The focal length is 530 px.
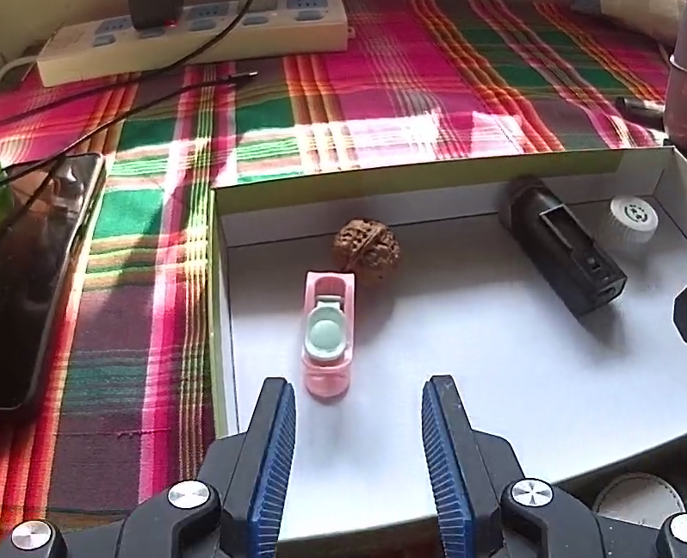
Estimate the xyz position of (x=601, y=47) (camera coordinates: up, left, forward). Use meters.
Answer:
(0.212, -0.238, 0.416)

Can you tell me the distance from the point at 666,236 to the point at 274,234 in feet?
0.658

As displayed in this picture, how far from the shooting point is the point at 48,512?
0.154 meters

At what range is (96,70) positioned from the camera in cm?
36.1

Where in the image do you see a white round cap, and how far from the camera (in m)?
(632,224), 0.221 m

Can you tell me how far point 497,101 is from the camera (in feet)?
1.082

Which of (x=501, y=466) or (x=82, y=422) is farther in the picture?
(x=82, y=422)

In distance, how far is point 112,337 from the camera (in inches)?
8.11

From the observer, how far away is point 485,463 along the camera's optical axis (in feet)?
0.290

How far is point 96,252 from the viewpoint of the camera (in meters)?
0.237

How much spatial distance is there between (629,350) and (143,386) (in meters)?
0.197

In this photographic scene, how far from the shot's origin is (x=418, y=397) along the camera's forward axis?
7.37 inches

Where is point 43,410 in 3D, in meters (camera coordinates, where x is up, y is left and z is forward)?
(-0.053, 0.118, 0.181)

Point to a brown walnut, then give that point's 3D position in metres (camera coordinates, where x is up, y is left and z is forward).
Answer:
[364, 250], at (0.011, -0.008, 0.205)

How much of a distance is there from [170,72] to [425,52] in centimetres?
19.6

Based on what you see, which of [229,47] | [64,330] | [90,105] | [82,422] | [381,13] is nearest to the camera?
[82,422]

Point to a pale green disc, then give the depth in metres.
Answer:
(331,336), 0.177 metres

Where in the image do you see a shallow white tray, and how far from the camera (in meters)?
(528, 362), 0.196 meters

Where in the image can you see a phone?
[4,291]

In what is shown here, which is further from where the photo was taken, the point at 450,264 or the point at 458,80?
the point at 458,80

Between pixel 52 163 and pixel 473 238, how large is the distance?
23.5cm

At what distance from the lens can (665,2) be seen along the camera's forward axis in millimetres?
396
